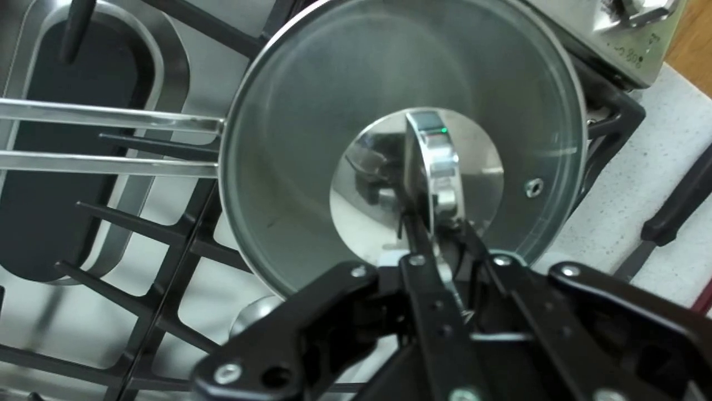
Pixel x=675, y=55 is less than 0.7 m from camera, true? yes
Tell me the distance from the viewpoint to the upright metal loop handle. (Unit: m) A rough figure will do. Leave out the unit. 0.16
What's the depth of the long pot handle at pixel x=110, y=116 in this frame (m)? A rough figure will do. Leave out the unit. 0.17
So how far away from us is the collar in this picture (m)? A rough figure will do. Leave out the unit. not in frame
